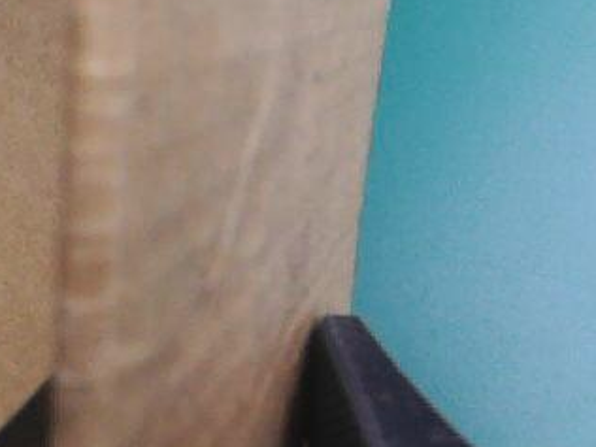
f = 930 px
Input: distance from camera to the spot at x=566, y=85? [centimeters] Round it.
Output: 42
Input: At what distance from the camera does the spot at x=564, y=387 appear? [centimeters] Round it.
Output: 38
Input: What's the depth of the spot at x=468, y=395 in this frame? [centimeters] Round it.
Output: 38
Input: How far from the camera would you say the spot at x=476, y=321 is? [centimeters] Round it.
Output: 39
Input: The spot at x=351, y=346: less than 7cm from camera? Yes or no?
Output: no
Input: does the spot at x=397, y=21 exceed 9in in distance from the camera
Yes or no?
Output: yes
